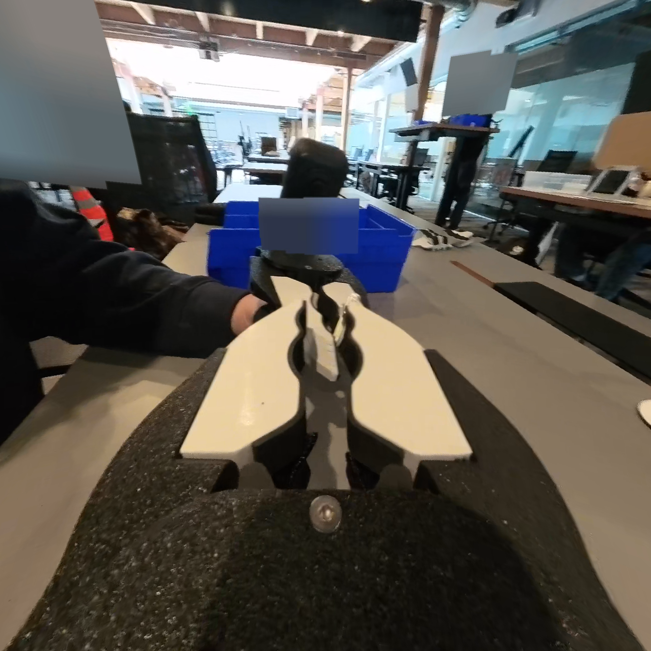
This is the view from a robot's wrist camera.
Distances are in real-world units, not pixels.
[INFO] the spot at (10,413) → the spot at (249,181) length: 336.0 cm
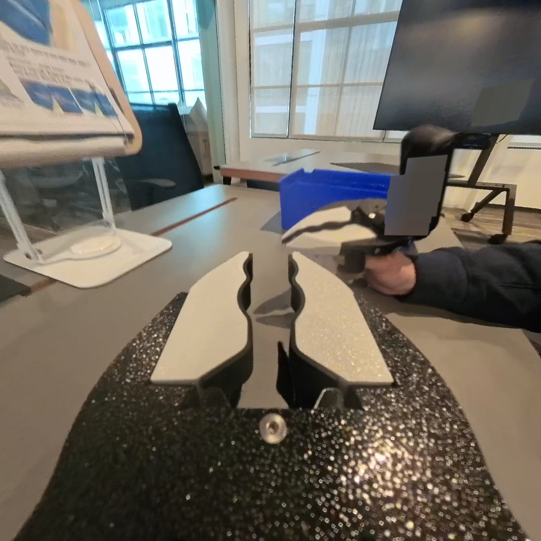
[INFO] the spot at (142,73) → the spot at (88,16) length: 529.2 cm
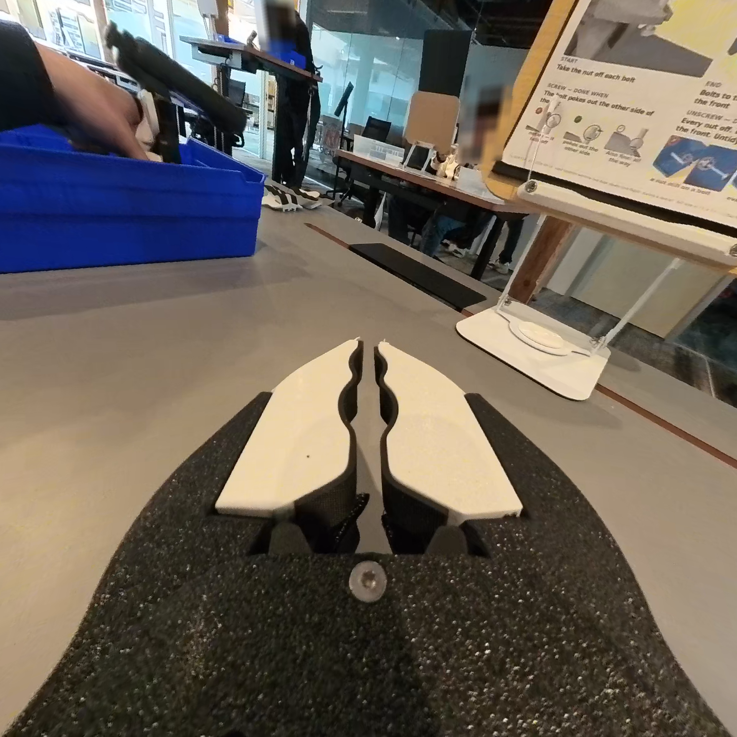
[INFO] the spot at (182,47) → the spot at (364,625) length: 718.1 cm
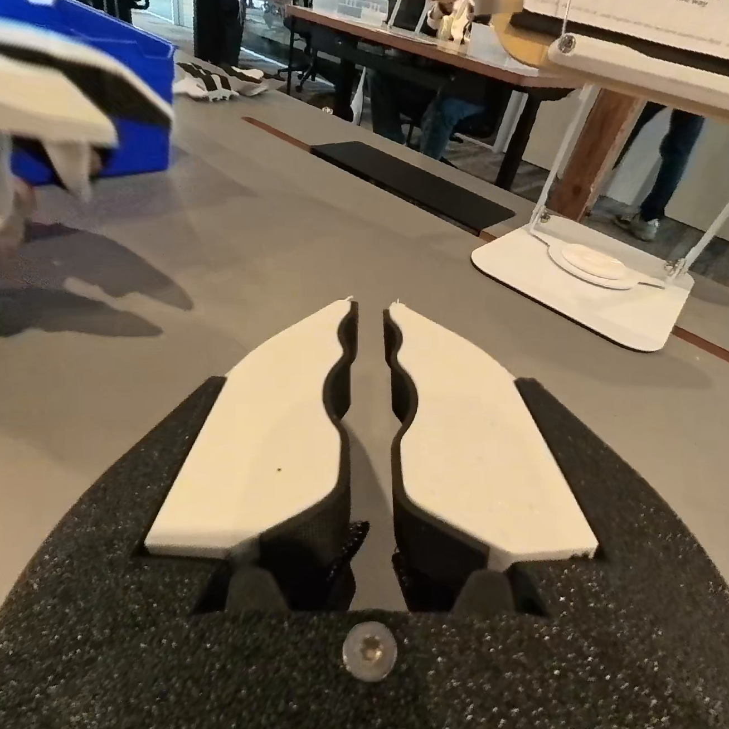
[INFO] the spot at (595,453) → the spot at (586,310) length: 32.1 cm
